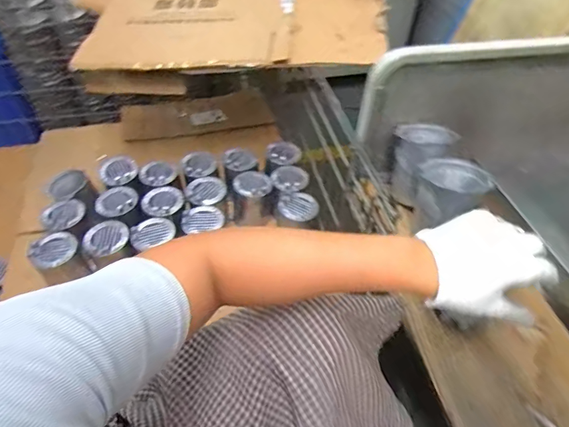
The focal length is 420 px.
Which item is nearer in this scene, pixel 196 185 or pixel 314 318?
pixel 314 318

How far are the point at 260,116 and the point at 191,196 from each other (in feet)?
1.70

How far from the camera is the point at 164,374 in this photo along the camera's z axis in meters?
0.46

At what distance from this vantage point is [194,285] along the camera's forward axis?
374 millimetres

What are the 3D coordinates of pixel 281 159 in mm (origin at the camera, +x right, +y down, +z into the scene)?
(-7, -133, 1034)

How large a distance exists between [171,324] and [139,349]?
0.04 m

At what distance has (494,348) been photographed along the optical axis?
1.746ft

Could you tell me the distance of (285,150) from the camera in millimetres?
1051

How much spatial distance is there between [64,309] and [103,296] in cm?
3.3

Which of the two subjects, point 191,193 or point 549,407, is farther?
point 191,193

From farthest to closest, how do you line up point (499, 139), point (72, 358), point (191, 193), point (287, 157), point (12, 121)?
point (12, 121), point (287, 157), point (191, 193), point (499, 139), point (72, 358)

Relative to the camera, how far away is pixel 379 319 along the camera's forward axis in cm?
50.0

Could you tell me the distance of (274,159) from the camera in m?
1.03

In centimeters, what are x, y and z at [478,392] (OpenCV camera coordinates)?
(23.0, 21.2, 49.8)

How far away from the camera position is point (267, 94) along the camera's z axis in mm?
1622

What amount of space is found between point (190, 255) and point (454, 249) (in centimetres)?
25.0

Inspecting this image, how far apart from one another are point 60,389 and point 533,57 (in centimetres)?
73.5

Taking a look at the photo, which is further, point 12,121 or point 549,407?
point 12,121

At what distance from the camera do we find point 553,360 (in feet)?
1.72

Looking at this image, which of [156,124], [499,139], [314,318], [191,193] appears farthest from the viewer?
[156,124]

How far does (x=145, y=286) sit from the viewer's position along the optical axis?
32.0 cm

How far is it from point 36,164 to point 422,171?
1.24m

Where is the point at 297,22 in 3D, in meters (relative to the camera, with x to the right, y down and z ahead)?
(0.029, -0.430, 0.953)
